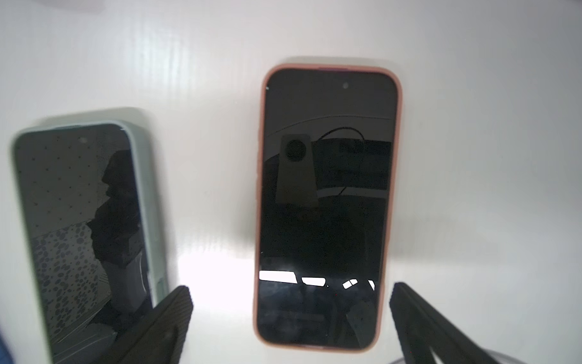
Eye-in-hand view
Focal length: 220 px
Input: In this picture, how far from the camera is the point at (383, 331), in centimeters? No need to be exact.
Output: I'd say 14 cm.
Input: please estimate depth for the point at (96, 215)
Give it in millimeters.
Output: It's about 123 mm away.
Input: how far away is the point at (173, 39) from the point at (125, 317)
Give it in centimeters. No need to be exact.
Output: Straight line: 15 cm.
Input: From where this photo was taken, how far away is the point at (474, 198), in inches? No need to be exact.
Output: Close to 5 in.
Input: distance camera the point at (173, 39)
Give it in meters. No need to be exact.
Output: Maybe 0.12 m.
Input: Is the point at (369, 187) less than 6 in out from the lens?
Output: Yep
